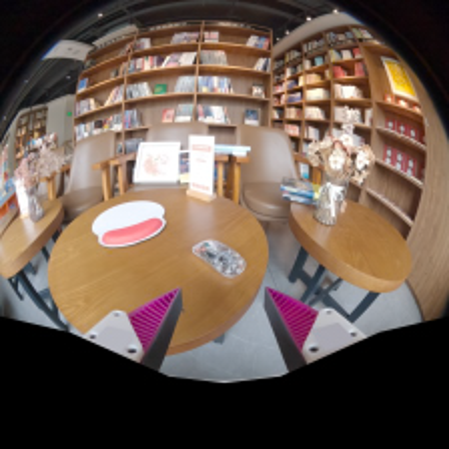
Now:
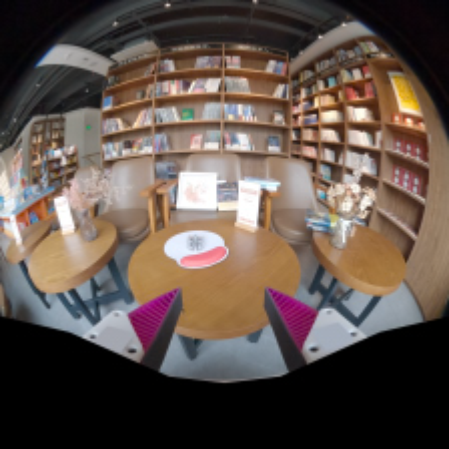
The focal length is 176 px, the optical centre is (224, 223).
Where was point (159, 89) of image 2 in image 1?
[132, 66]
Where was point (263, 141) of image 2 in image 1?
[240, 115]
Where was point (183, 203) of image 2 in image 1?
[141, 176]
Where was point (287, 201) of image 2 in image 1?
[262, 174]
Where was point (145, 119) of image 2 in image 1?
[116, 96]
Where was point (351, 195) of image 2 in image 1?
[342, 148]
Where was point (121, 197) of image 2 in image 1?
[82, 176]
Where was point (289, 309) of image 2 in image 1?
on the gripper
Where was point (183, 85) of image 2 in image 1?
[157, 60]
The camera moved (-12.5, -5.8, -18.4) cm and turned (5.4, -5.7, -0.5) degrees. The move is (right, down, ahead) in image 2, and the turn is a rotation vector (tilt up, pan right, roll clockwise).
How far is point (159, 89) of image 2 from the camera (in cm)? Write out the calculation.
In image 1: (132, 66)
Lens distortion: too large to triangulate
Depth ≈ 161.2 cm
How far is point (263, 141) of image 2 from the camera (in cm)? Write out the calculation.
In image 1: (240, 115)
Lens distortion: too large to triangulate
Depth ≈ 227.3 cm
